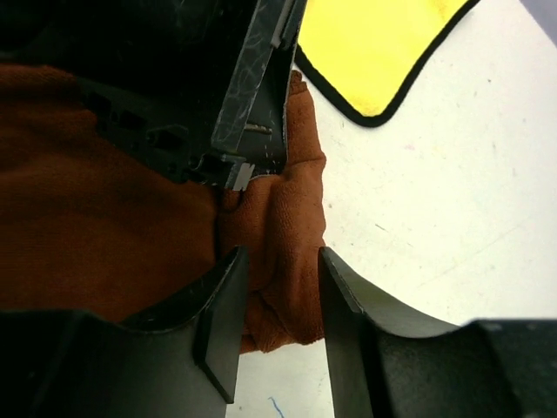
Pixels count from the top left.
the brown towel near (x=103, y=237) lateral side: left
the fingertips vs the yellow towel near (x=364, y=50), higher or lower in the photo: lower
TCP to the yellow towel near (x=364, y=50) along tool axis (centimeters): 20.3
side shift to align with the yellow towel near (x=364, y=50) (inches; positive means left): -2.6
